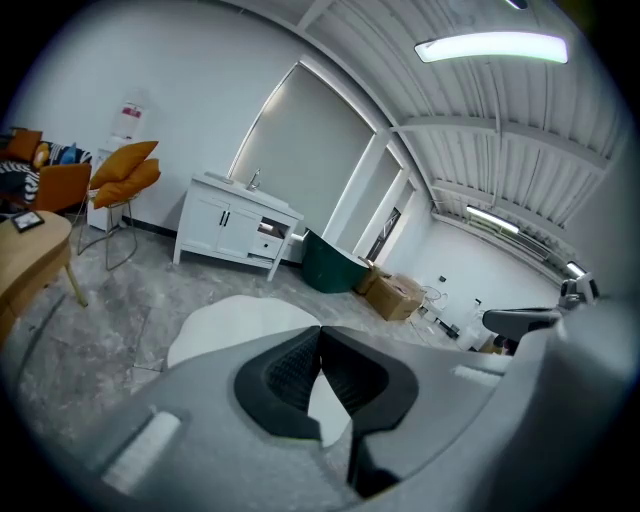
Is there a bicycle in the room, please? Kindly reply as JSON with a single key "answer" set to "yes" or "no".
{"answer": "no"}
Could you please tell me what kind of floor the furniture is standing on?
A grey, marble-look floor
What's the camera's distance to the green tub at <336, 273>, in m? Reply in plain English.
Approximately 1.74 m.
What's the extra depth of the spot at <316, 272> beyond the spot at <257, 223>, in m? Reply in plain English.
0.54 m.
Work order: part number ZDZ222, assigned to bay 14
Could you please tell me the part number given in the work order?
ZDZ222
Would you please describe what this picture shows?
A wide-angle view past a gripper with dark jaws shows a room with a white sink cabinet, a dark green tub, cardboard boxes, orange seating and a wooden table under a white ribbed ceiling.
